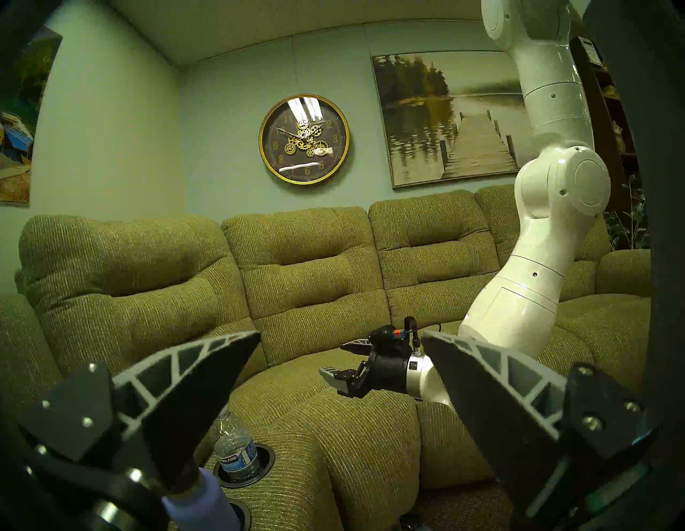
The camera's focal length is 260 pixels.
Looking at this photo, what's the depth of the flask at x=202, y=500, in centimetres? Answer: about 21.8 cm
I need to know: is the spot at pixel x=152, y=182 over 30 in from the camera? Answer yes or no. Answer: yes
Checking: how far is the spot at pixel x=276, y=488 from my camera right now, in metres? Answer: about 0.338 m
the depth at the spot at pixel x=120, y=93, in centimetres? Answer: about 113.5 cm
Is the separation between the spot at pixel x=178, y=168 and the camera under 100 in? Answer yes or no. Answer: yes
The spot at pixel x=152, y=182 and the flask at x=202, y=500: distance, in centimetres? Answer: about 172.9 cm
